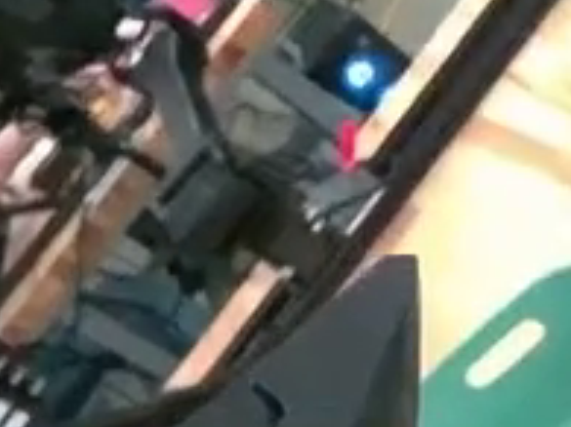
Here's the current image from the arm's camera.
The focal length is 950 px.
In camera coordinates, pixel (469, 165) has a depth of 0.73 m.
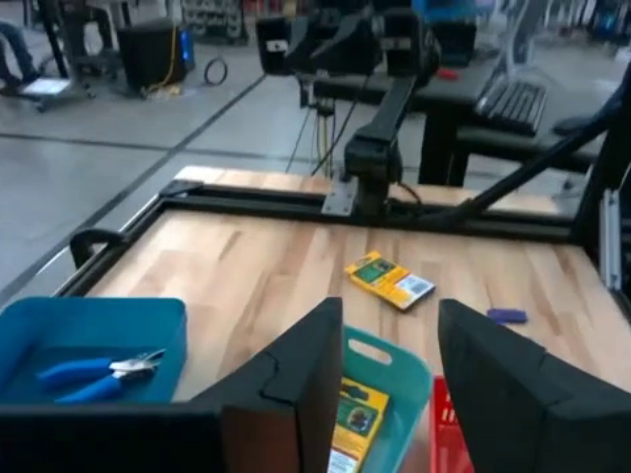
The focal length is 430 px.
In camera coordinates, pixel (538, 248) has a depth of 0.68 m.
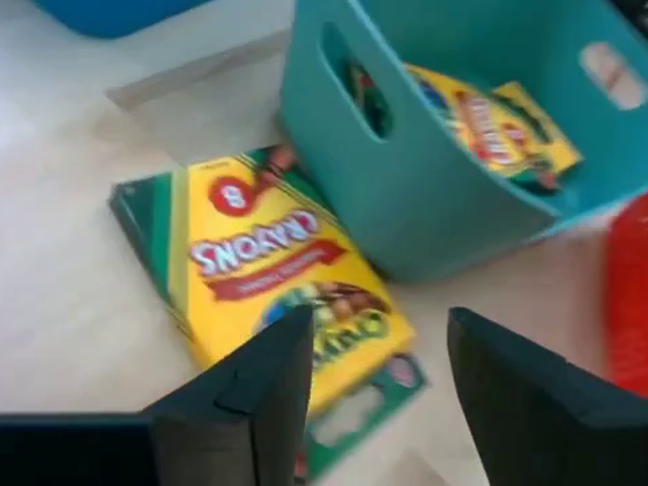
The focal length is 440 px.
In camera coordinates, pixel (104, 22) has a depth of 0.19 m.
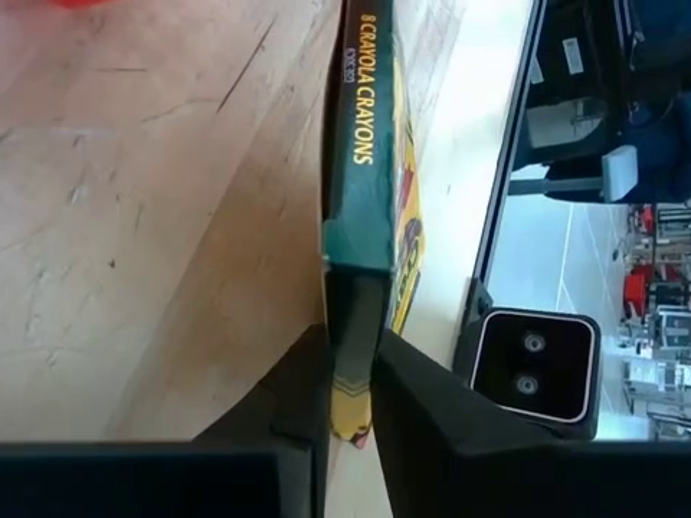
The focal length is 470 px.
In camera coordinates, pixel (169, 222) has a depth of 0.09 m.
